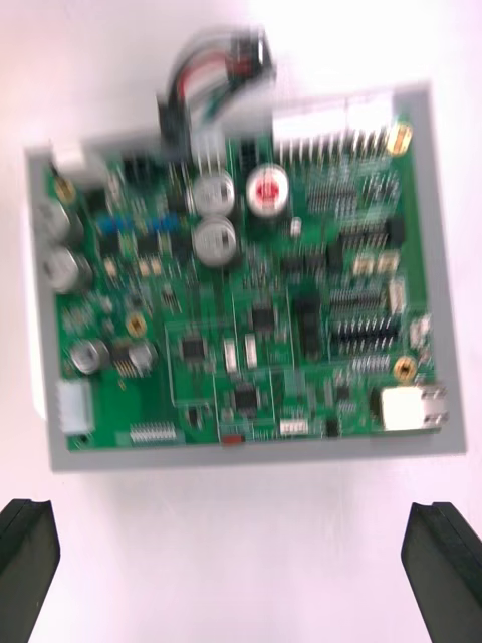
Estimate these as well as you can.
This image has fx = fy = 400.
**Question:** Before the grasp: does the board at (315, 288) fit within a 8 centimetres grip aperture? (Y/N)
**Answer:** N

